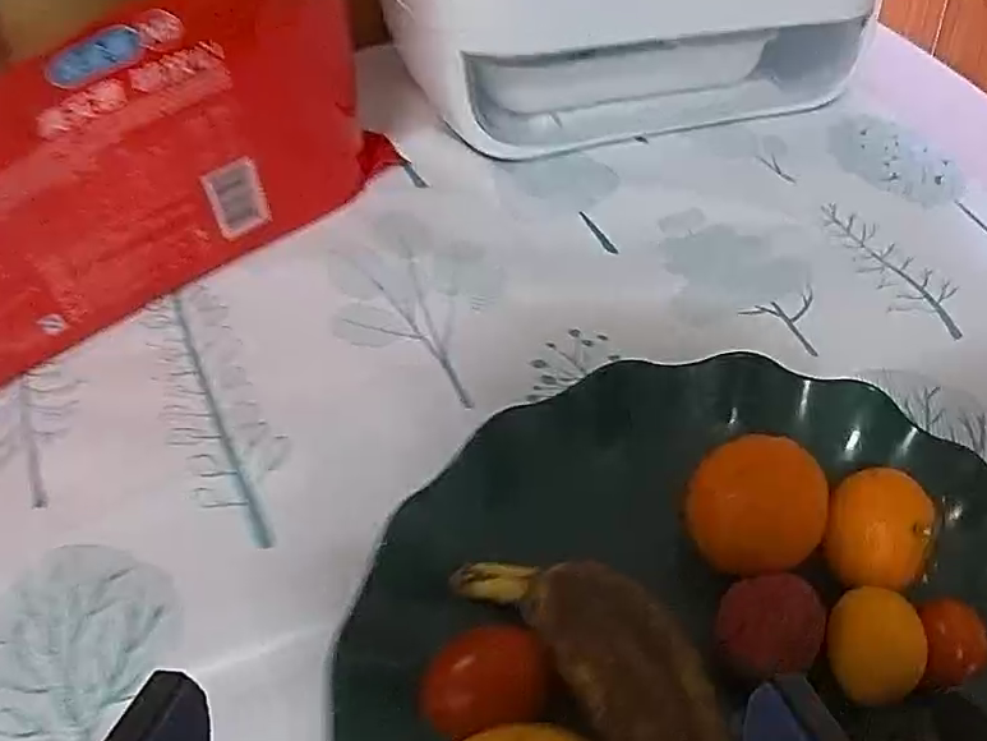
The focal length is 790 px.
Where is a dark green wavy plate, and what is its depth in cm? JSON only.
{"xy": [582, 472], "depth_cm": 26.1}
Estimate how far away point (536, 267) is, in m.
0.333
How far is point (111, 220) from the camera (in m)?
0.291
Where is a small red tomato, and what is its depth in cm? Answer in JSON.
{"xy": [489, 673], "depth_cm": 21.0}
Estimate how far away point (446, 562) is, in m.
0.244
